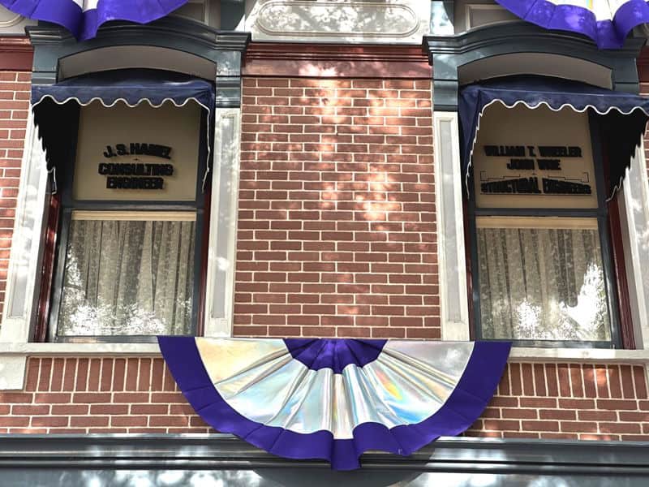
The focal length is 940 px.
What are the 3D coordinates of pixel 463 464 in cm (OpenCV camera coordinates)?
(99, 157, 665)

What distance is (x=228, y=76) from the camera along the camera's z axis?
7973 millimetres

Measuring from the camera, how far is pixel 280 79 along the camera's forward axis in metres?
8.07

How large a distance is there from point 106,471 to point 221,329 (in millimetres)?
1314

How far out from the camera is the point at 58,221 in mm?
7973

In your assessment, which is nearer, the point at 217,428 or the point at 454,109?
the point at 217,428

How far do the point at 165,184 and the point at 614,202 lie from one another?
3.90 metres

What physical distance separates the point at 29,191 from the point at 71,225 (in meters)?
0.59

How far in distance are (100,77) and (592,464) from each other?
5.14m

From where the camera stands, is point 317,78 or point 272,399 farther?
point 317,78

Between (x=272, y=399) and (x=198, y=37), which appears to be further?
(x=198, y=37)

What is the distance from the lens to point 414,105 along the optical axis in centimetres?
800

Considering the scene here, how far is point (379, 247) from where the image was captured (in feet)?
24.5

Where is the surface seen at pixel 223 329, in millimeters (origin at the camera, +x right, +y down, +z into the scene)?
(-768, 657, 7109)

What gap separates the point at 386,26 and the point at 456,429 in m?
3.64

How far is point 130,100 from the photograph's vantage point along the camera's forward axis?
7578mm

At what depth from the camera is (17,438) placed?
669 centimetres

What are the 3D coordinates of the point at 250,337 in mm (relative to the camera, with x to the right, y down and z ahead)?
(-567, 715, 7141)

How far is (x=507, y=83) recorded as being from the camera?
8320 mm

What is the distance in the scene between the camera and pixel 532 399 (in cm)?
693

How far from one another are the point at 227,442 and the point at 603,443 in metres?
2.70
